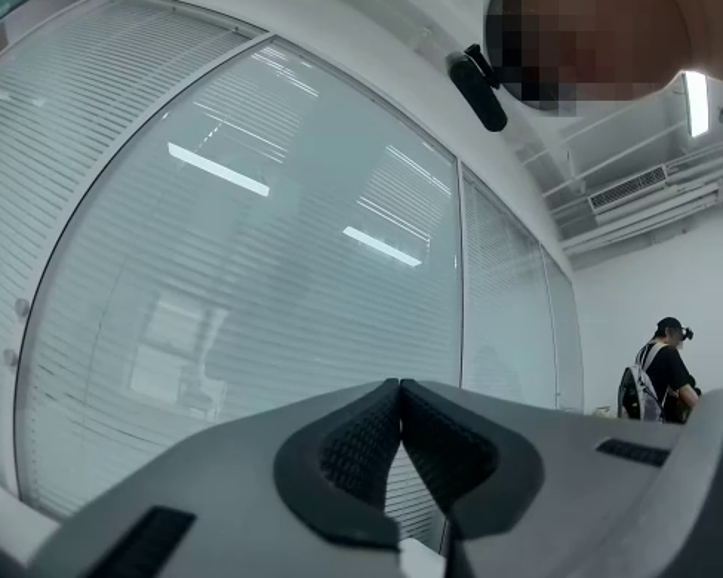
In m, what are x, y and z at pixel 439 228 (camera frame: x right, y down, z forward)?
(0.279, -0.218, 0.757)

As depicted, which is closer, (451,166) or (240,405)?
(240,405)

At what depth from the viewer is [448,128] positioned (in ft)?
3.305

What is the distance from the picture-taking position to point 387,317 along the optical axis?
1.867 feet

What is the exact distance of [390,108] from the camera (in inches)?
30.93

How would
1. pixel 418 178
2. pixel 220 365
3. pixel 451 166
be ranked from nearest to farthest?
pixel 220 365 → pixel 418 178 → pixel 451 166

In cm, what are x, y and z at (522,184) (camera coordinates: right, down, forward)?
(138.3, -91.1, 152.0)

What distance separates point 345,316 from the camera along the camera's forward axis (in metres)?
0.516

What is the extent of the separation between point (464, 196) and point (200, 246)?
3.294 ft

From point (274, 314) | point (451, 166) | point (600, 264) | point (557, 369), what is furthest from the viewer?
point (600, 264)

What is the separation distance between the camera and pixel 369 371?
51.5 centimetres

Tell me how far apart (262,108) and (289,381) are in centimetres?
69.8

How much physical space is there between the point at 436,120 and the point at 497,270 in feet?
2.794

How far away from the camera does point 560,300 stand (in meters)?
1.417

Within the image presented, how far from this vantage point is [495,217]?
1.046 meters

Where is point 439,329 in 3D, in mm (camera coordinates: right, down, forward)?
(232, 126, 645)

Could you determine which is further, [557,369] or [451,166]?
[557,369]

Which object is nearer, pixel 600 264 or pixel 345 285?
pixel 345 285

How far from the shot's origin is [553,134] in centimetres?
131.6

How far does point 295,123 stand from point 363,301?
0.543 meters

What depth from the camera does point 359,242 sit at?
0.577 metres

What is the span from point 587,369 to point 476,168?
220.9cm

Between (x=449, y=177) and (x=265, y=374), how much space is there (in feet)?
3.297
